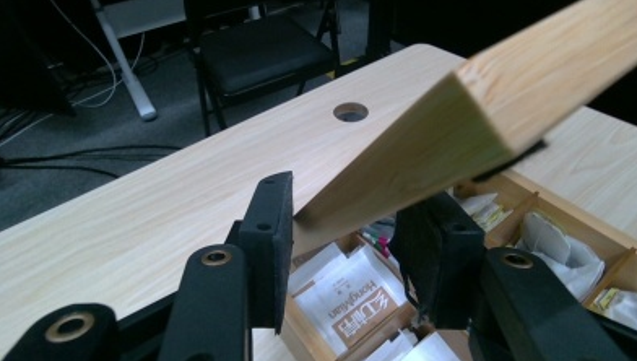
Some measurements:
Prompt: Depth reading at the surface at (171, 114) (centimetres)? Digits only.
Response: 165

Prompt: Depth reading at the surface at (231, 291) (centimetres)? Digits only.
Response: 6

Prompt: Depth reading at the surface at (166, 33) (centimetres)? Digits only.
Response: 205

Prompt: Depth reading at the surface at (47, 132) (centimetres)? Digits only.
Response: 160

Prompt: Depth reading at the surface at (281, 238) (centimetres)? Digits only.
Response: 8

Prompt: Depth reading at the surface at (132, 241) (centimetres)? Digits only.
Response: 36

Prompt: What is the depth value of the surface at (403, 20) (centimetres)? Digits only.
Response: 152

